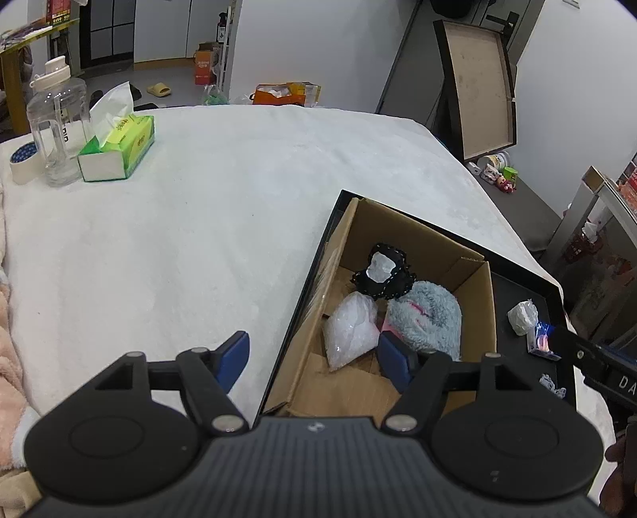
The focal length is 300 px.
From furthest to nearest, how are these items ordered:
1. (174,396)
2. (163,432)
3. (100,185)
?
(100,185) → (174,396) → (163,432)

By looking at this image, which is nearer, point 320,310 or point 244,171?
point 320,310

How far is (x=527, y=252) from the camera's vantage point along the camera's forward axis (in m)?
0.466

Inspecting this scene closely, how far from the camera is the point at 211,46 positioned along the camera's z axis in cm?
154.5

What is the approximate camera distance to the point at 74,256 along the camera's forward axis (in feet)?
0.906

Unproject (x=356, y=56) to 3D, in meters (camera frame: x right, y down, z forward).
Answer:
(0.231, -1.142, 1.320)

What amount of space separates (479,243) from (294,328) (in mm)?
364

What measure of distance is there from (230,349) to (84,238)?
32.5 centimetres

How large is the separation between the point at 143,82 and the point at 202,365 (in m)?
2.398

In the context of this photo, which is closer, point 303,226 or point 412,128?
point 303,226

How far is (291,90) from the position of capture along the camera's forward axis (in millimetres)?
1259

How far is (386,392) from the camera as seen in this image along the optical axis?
249 mm

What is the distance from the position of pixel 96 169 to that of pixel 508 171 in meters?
1.024

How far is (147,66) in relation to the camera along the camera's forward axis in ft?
5.938

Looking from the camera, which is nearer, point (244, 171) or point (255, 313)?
point (255, 313)

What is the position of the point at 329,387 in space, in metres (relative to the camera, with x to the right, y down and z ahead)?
(0.013, 0.106, 0.242)

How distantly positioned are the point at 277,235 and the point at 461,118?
2.077 feet

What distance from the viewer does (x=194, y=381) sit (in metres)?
0.076

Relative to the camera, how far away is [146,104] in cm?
107.9

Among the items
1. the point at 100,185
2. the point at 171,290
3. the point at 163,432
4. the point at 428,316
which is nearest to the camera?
the point at 163,432

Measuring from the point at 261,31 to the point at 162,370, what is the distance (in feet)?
5.085

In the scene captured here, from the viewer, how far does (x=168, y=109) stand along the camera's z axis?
532 millimetres

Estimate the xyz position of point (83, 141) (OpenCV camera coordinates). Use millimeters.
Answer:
(-419, -225, 379)
